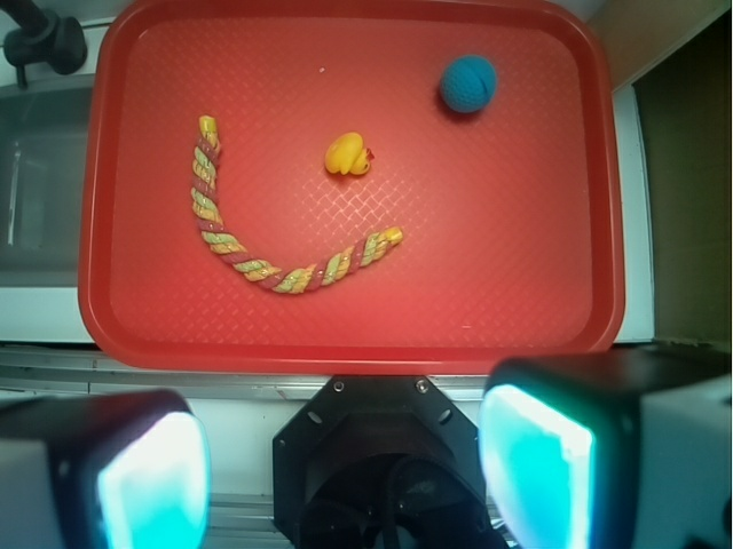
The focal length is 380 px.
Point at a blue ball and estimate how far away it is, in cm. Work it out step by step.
Location: (467, 84)
Edge pixels: (469, 55), (469, 112)
Apparent size = 112 − 55 = 57 px
True size ≈ 4.1 cm
Depth = focal length × true size ÷ apparent size = 380 × 4.1 ÷ 57 = 27.3 cm
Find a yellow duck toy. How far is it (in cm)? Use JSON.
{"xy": [347, 154], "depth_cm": 27.4}
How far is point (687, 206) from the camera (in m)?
0.269
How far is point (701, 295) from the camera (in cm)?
26.1
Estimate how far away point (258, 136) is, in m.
0.288
